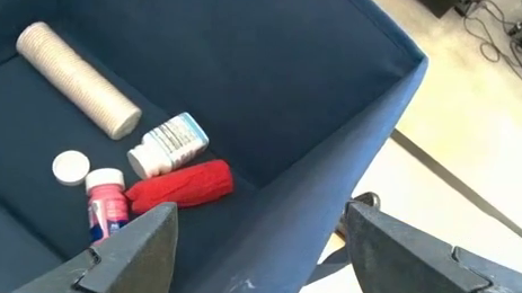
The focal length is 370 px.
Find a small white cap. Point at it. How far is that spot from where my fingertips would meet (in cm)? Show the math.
Where the fingertips would meet: at (270, 224), depth ≈ 10.9 cm
Small white cap: at (70, 166), depth ≈ 38.5 cm
Forward = object depth - fingertip depth = 38.5 - 10.9 = 27.6 cm
Right of the fingertips ≈ -18.4 cm
Down from the fingertips ≈ -1.4 cm
Straight-line distance = √(forward² + right² + down²) = √(27.6² + (-18.4)² + (-1.4)²) = 33.2 cm
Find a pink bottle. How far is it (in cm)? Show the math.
Pixel: (105, 178)
Edges: (87, 206), (127, 202)
Size in the image = √((127 - 87)² + (206 - 202)²) = 40 px
Actual size ≈ 3.8 cm
Distance = focal length · actual size / size in the image = 370 · 3.8 / 40 = 35.1 cm
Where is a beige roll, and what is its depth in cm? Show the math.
Pixel: (95, 95)
Edges: (25, 31), (132, 130)
Size in the image = √((132 - 25)² + (130 - 31)²) = 146 px
Actual size ≈ 16.6 cm
Distance = focal length · actual size / size in the image = 370 · 16.6 / 146 = 42.1 cm
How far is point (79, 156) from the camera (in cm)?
39.1
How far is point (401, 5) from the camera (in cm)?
226.6
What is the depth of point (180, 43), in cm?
36.8
